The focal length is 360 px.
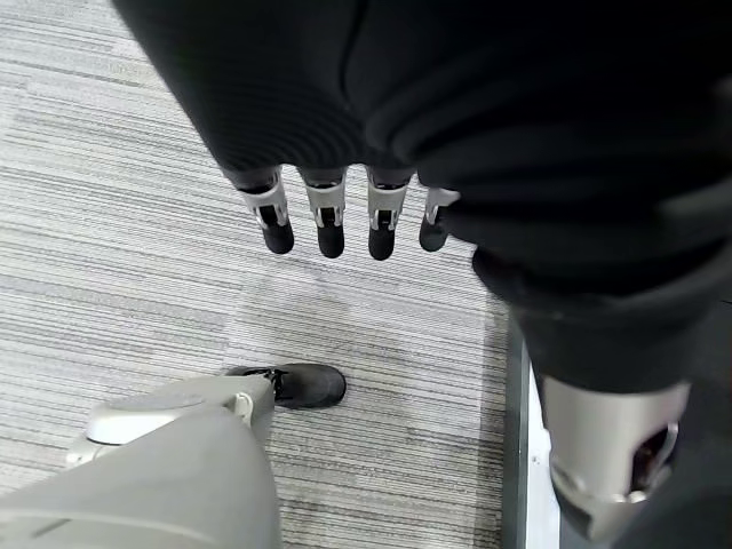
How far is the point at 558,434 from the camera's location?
0.103 meters

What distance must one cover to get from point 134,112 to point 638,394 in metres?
0.749

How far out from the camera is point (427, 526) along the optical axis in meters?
0.519

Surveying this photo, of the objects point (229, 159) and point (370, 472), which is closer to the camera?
point (229, 159)

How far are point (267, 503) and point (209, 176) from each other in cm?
55.5

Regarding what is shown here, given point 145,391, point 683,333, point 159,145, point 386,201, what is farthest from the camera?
point 159,145

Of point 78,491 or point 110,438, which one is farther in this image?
point 110,438

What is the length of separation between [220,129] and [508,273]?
0.066 m

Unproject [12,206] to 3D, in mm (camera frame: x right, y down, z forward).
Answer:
(-533, -132, 518)

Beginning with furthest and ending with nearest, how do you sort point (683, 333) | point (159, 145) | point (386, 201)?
point (159, 145)
point (386, 201)
point (683, 333)

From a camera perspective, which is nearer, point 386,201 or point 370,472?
point 386,201

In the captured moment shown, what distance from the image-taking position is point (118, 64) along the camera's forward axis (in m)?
0.596

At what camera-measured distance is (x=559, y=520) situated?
39.9cm

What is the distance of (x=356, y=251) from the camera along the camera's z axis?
592 millimetres

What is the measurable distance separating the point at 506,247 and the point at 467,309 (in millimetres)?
556

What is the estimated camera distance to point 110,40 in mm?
604

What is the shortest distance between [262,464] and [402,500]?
1.347 feet

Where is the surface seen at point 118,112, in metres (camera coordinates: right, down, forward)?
(-0.416, -0.298, 0.577)

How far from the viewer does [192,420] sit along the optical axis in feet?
0.644

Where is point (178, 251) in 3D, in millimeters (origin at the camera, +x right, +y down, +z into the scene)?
(-299, -69, 545)

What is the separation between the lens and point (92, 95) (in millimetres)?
576

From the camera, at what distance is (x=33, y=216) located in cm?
52.0

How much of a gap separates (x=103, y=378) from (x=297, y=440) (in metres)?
0.281
